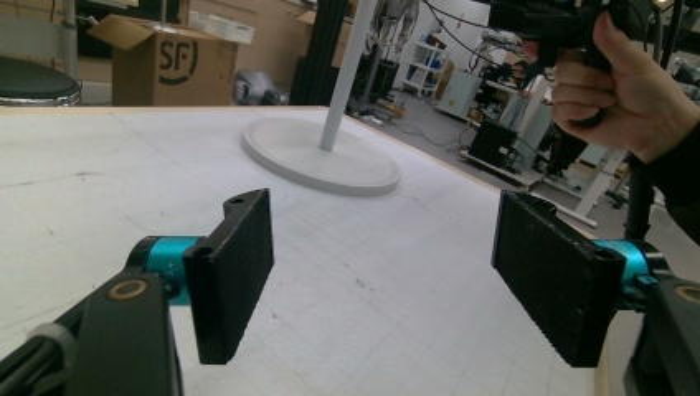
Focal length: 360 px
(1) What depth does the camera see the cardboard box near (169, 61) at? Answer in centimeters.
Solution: 159.2cm
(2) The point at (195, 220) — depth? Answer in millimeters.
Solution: 271mm
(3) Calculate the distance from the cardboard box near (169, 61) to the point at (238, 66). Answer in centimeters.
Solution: 139.6cm
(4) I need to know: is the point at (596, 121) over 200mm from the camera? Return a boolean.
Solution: True
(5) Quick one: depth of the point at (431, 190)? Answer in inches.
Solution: 19.1in
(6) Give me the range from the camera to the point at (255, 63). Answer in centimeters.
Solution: 301.0cm
